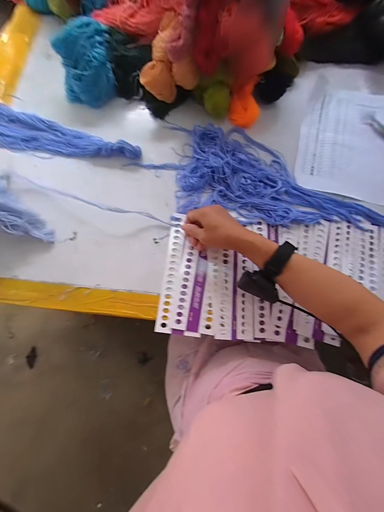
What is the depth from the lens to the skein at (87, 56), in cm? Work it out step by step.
Edges: (75, 18), (101, 106)
Actual size across the line of sight ~ 21.0 cm
Size in pixels = sqrt((101 - 75)**2 + (106 - 18)**2) = 92 px
Focal length ~ 220 px
Depth = focal length * actual size / size in pixels = 220 * 21.0 / 92 = 50.2 cm
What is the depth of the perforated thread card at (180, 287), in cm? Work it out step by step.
Edges: (178, 225), (172, 332)
Actual size across the line of sight ~ 21.6 cm
Size in pixels = sqrt((178 - 172)**2 + (332 - 225)**2) = 107 px
Depth = focal length * actual size / size in pixels = 220 * 21.6 / 107 = 44.4 cm
